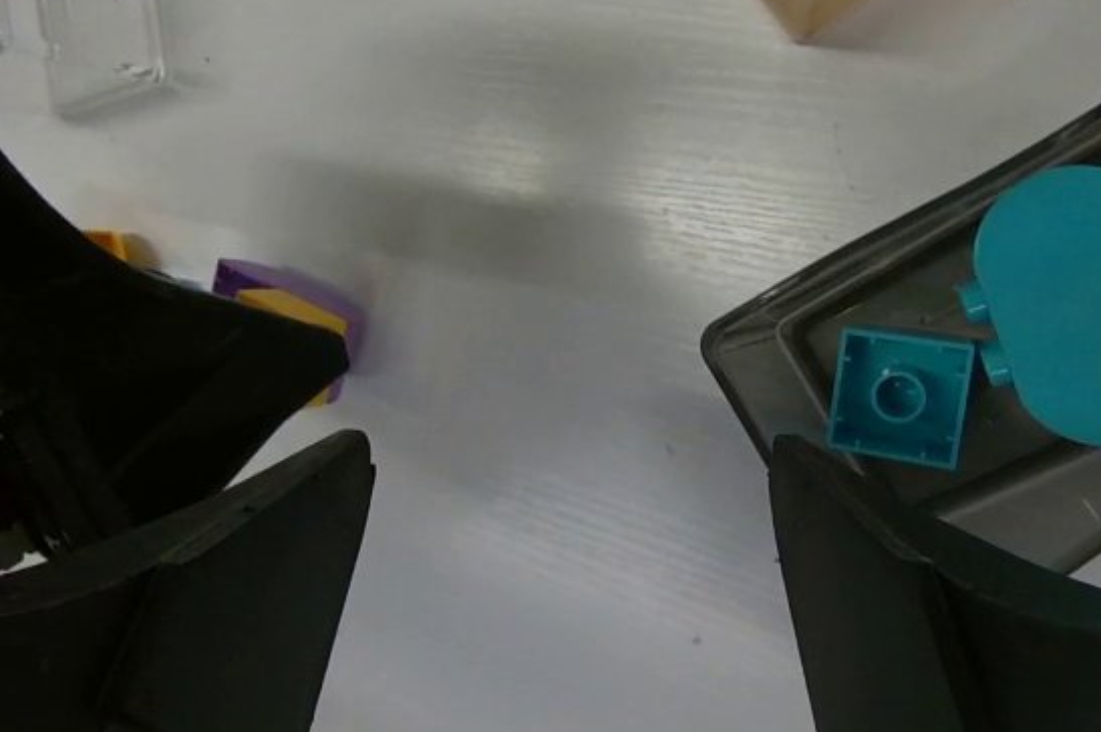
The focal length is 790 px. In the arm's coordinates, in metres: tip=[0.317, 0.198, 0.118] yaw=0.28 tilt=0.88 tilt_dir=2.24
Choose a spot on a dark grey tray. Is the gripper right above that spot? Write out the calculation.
Dark grey tray: pixel (804, 356)
Spot straight below the gripper: (720, 391)
Gap right in the picture ≈ 0.026 m
Gap up in the picture ≈ 0.012 m
Picture right, in the arm's axes = (cos(yaw), sin(yaw)) = (cos(0.28), sin(0.28)) = (0.961, 0.276)
Picture up, in the arm's axes = (-sin(yaw), cos(yaw)) = (-0.276, 0.961)
Move = gap right · picture right + gap up · picture up = 0.026 · (0.961, 0.276) + 0.012 · (-0.276, 0.961) = (0.022, 0.019) m
Target = tip + move = (0.317, 0.198) + (0.022, 0.019) = (0.339, 0.217) m
Distance to move = √(0.022² + 0.019²) = 0.029 m
Lined up (within 0.02 m)? 0.029 ≥ 0.02, so no
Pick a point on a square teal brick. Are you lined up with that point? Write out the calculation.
Square teal brick: pixel (902, 395)
Spot straight below the gripper: (720, 391)
Gap right in the picture ≈ 0.054 m
Gap up in the picture ≈ 0.004 m
Picture right, in the arm's axes = (cos(yaw), sin(yaw)) = (cos(0.28), sin(0.28)) = (0.961, 0.276)
Picture up, in the arm's axes = (-sin(yaw), cos(yaw)) = (-0.276, 0.961)
Move = gap right · picture right + gap up · picture up = 0.054 · (0.961, 0.276) + 0.004 · (-0.276, 0.961) = (0.051, 0.019) m
Target = tip + move = (0.317, 0.198) + (0.051, 0.019) = (0.368, 0.217) m
Distance to move = √(0.051² + 0.019²) = 0.054 m
Lined up (within 0.02 m)? 0.054 ≥ 0.02, so no
